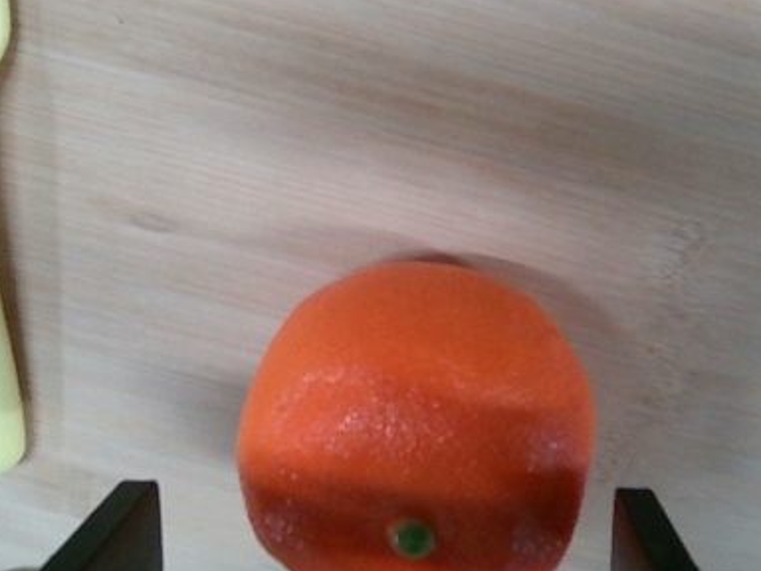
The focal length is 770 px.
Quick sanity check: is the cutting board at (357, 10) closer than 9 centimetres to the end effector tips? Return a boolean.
false

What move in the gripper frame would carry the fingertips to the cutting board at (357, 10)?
left by 6 millimetres, then up by 110 millimetres, then forward by 7 millimetres

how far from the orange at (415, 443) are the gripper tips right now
37 millimetres

